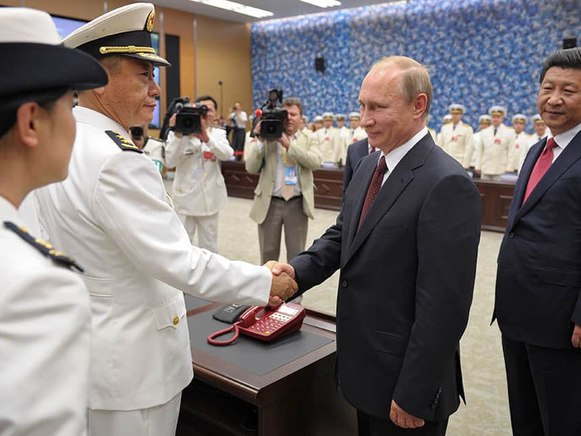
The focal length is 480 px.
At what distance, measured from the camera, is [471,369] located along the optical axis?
2.95 m

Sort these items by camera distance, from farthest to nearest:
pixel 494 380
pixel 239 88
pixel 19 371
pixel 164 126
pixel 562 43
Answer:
pixel 239 88
pixel 562 43
pixel 164 126
pixel 494 380
pixel 19 371

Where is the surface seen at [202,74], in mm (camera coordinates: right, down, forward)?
(-2563, -4171, 13915)

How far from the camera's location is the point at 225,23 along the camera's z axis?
14.3 meters

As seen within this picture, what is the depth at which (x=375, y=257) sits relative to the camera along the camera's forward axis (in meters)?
1.34

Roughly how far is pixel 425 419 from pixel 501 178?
6815 mm

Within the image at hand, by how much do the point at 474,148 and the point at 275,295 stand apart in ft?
28.0

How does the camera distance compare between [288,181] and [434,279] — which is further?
[288,181]

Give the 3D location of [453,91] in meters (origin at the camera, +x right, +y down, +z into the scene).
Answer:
(4.00, -3.12, 11.78)

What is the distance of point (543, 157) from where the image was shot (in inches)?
73.2

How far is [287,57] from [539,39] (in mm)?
6933

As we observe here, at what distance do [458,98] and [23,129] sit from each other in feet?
40.3

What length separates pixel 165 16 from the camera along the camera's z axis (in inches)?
499

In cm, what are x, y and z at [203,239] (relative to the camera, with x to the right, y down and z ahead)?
(-80, 20, 438)

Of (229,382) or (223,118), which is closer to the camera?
(229,382)

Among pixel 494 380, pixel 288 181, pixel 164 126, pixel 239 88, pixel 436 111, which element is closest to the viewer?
pixel 494 380

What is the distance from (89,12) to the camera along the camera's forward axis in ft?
37.6

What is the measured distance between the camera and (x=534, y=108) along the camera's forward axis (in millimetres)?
10617

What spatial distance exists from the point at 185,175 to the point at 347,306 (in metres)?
3.09

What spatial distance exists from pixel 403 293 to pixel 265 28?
1493 cm

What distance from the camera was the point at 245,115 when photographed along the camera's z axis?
1279 centimetres

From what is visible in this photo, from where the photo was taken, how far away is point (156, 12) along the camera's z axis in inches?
485

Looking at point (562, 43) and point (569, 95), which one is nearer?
point (569, 95)
